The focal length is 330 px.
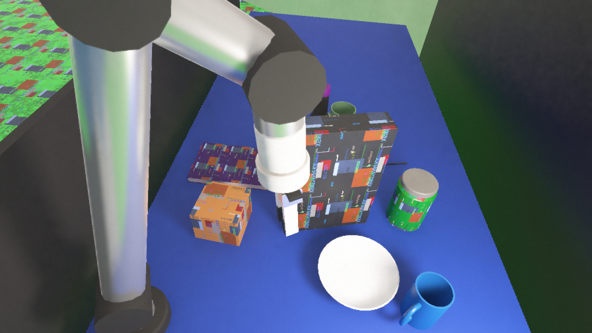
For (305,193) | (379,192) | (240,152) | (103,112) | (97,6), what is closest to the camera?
(97,6)

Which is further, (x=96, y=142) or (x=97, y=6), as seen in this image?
(x=96, y=142)

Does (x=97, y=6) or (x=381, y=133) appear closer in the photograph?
(x=97, y=6)

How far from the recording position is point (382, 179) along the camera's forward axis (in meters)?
0.92

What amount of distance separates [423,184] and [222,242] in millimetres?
461

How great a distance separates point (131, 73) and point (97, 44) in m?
0.04

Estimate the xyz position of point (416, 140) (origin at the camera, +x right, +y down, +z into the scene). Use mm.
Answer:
(384, -83, 1053)

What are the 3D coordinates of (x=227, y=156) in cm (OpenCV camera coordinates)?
(-19.1, -2.7, 92.2)

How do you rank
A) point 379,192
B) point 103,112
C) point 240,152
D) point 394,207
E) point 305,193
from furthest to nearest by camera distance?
point 240,152, point 379,192, point 394,207, point 305,193, point 103,112

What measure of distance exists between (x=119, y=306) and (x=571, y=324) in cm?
88.2

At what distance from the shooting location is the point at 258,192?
0.86 meters

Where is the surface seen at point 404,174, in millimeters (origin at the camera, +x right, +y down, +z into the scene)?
(242, 17, 741)

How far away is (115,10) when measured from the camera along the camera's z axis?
0.756 feet

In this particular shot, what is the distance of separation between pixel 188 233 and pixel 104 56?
559 mm

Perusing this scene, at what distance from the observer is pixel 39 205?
537 mm

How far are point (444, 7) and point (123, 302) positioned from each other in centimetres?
174.0

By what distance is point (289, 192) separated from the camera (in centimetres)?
45.2

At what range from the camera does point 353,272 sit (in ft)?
2.32

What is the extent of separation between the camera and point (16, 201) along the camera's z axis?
491 mm

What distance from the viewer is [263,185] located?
453mm

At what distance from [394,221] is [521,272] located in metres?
0.40

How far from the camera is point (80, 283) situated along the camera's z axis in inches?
25.97

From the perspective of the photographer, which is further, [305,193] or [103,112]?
[305,193]
